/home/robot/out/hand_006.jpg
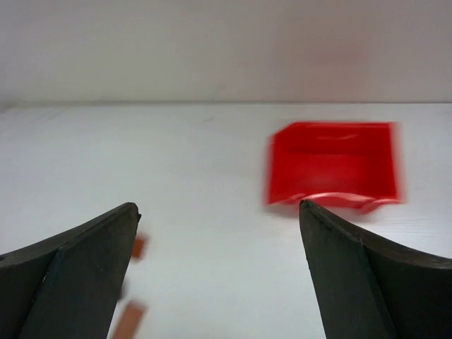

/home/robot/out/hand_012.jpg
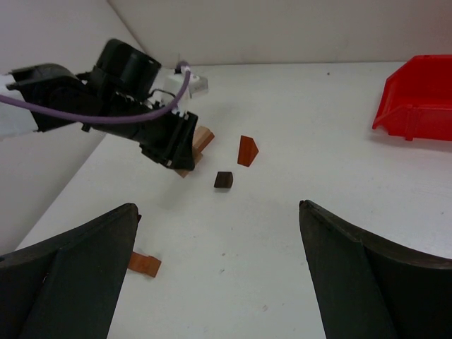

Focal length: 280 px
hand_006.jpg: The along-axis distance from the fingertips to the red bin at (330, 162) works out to 227 mm.
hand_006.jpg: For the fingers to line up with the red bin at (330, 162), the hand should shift 179 mm right.
